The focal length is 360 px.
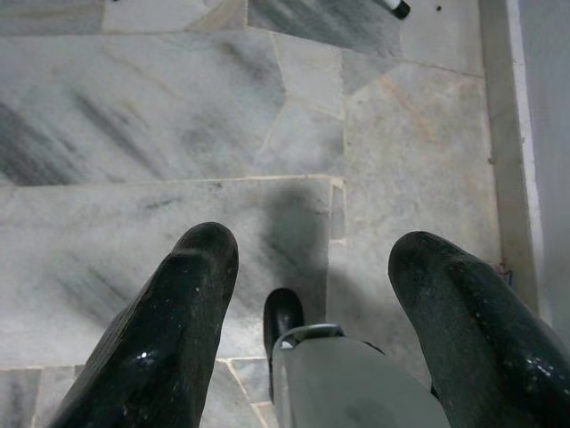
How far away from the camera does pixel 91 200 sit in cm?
66.6

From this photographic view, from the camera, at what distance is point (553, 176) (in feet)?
1.87

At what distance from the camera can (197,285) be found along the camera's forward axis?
0.07 metres

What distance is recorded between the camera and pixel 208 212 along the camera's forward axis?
0.67 m

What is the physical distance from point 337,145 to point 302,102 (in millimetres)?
110

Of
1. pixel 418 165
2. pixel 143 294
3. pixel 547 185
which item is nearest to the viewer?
pixel 143 294

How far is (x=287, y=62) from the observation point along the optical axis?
72.8 centimetres

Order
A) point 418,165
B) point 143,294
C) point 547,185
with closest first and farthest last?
point 143,294, point 547,185, point 418,165

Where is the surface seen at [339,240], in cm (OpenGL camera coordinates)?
(9.4, -5.0, -66.5)

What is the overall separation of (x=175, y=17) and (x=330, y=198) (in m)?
0.49

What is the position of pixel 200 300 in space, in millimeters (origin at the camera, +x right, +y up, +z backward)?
(-16, -16, -67)

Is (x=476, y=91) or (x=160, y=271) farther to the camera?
(x=476, y=91)

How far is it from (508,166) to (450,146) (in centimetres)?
10.8

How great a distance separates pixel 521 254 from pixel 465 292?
26.15 inches

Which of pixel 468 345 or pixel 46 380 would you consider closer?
pixel 468 345

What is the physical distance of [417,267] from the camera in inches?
3.40

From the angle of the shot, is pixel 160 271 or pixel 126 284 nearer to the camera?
pixel 160 271

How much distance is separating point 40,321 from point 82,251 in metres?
0.14

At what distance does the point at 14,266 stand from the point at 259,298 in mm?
439

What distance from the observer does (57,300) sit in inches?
24.84

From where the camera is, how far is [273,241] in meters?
0.66

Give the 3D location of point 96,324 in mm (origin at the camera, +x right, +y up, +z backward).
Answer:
(-331, -192, -624)

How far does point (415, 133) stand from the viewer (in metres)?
0.71
